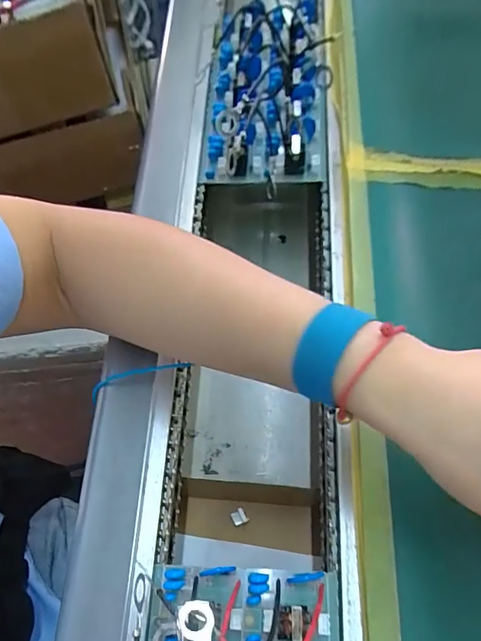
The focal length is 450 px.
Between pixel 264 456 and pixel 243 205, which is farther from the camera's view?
pixel 243 205

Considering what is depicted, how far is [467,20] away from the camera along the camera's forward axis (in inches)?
21.00

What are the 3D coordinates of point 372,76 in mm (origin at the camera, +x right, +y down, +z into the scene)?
(135, -229, 572)

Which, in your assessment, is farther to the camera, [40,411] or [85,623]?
[40,411]

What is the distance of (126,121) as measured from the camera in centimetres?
46.7

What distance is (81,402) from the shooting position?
69.4cm

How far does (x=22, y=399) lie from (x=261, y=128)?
0.52 meters

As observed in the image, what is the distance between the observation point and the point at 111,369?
0.916 ft

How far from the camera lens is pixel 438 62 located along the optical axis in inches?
21.65

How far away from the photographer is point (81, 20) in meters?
0.41

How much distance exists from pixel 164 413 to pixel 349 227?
18.6cm

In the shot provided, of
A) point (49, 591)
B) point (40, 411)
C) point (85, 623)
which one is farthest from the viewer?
point (40, 411)

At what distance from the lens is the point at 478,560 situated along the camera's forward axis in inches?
8.56

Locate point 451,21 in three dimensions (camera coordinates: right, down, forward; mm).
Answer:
(196, -257, 537)

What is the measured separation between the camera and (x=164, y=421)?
0.905ft

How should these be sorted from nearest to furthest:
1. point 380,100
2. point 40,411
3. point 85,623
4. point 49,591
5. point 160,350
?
point 85,623 → point 160,350 → point 49,591 → point 380,100 → point 40,411

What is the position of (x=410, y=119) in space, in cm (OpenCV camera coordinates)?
(18.0, -19.1, 57.6)

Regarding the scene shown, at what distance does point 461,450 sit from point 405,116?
1.608ft

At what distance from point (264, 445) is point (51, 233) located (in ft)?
0.73

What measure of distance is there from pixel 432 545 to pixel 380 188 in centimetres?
26.1

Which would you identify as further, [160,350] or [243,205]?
[243,205]

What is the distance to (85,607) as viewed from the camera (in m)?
0.20

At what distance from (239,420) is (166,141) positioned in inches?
19.14
